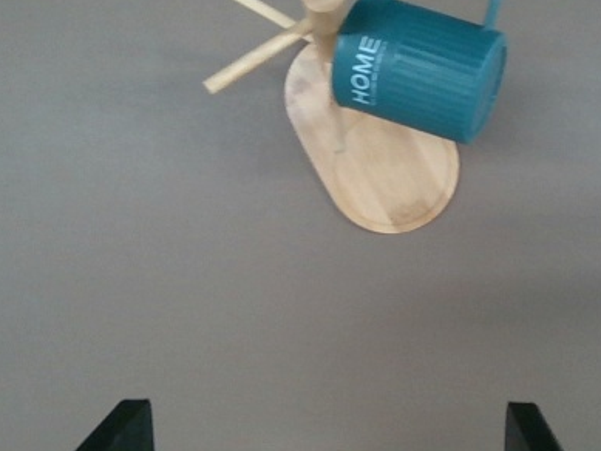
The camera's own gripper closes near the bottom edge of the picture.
Q: Lateral shift needed to align the end effector with the dark teal cup @ 421,67?
A: Right: 1.7 inches
Q: How much should the hand move up or down, in its own frame, to line up with the dark teal cup @ 421,67?
A: Up: 5.3 inches
Q: remaining fingertip advance to the dark teal cup @ 421,67?
A: 8.7 inches
